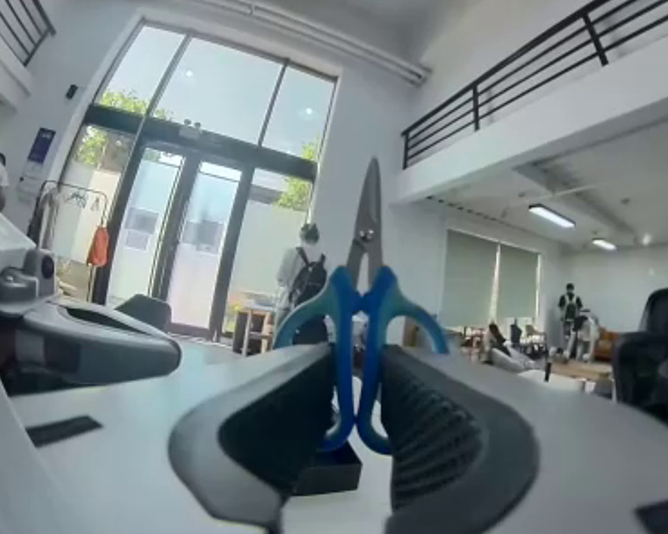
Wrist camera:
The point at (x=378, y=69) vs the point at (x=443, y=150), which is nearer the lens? point at (x=443, y=150)
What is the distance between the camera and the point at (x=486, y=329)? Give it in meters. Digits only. 5.02
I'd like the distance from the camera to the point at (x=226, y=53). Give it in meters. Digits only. 3.47
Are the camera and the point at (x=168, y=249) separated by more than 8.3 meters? no
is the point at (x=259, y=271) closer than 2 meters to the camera no
